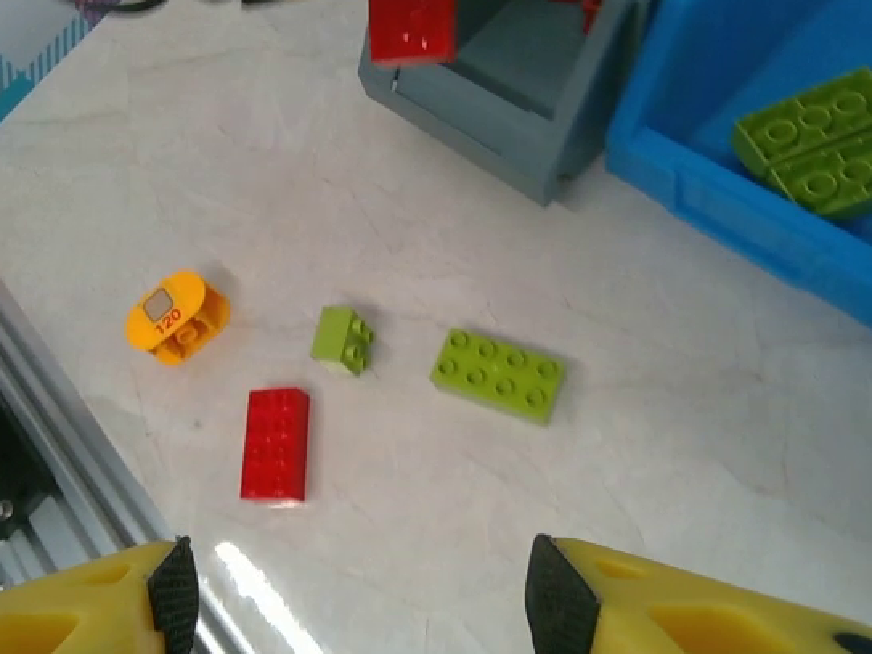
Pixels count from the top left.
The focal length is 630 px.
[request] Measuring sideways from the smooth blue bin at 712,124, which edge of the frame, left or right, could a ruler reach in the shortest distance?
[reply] Right
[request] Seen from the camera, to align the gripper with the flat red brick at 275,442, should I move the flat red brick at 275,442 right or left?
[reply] Right
